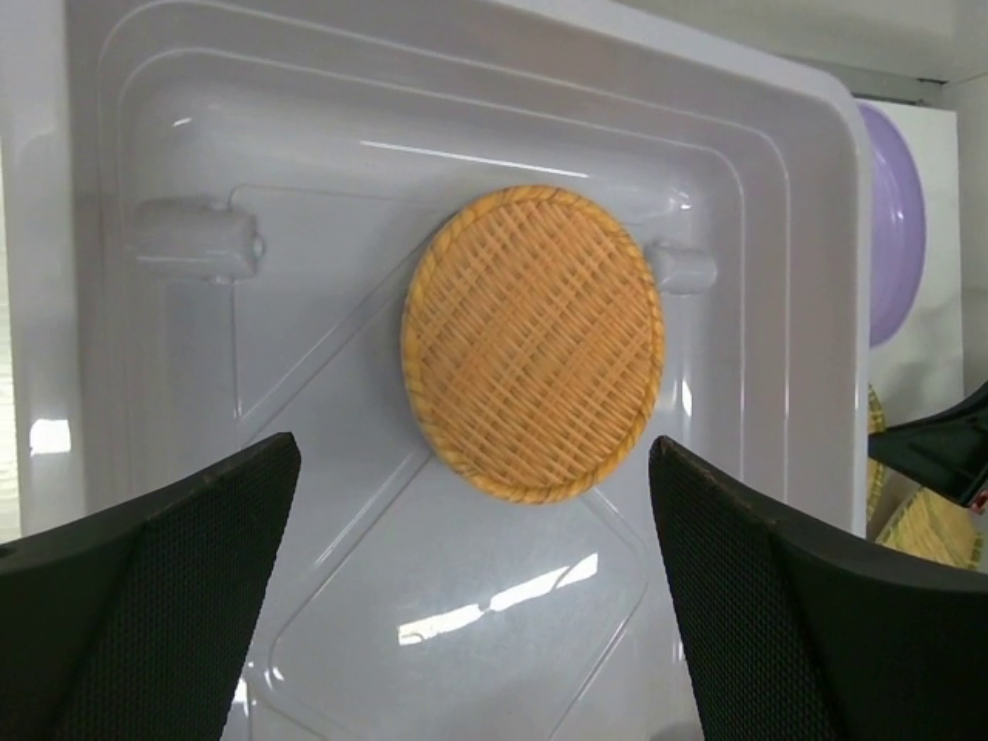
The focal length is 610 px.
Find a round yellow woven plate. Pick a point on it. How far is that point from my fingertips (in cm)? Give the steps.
Where the fingertips would meet: pixel (469, 444), depth ≈ 14.9 cm
Round yellow woven plate: pixel (533, 332), depth ≈ 34.6 cm
Forward = object depth − fingertip depth = 34.6 − 14.9 = 19.7 cm
Right of the fingertips ≈ 2.8 cm
Down from the fingertips ≈ -4.1 cm
Straight-line distance = √(forward² + right² + down²) = √(19.7² + 2.8² + (-4.1)²) = 20.3 cm
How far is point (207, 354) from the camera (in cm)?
27.6
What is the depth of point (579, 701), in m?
0.391
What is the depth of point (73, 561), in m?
0.071
